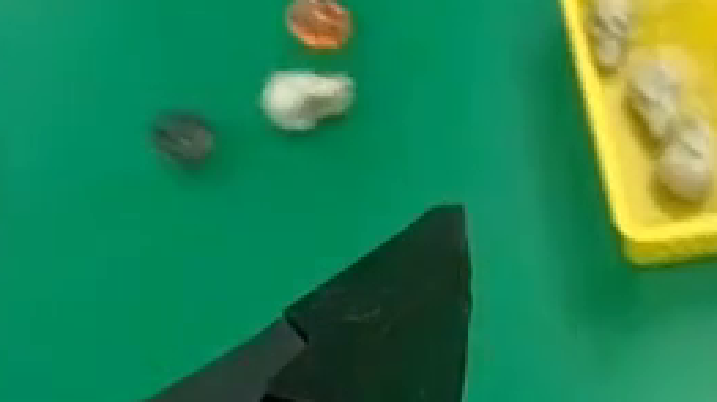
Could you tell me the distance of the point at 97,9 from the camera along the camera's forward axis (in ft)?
1.365

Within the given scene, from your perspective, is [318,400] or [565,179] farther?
[565,179]

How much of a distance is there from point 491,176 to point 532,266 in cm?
4.0

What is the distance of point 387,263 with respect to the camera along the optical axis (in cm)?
9.1

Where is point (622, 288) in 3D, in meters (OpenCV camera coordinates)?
(0.098, 0.033, 0.325)

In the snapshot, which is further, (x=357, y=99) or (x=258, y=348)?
(x=357, y=99)

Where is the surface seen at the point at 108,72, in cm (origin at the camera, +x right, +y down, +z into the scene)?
(-10.3, -5.5, 39.9)

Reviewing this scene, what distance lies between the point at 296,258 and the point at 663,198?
141 mm

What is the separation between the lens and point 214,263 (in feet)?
1.150

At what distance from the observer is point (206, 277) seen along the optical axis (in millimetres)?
349

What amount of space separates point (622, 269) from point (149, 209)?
0.598 feet

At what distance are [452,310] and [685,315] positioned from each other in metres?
0.251

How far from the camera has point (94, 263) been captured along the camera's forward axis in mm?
358

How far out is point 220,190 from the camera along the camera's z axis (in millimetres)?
364

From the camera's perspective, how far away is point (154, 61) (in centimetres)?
39.8

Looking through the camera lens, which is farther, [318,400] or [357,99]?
[357,99]

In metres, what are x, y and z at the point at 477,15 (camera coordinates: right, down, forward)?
(0.053, -0.082, 0.388)

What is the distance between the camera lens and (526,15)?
1.261 ft

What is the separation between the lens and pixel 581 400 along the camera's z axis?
312 millimetres

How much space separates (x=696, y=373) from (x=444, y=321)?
0.248m

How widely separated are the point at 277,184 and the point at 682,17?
18.7 centimetres
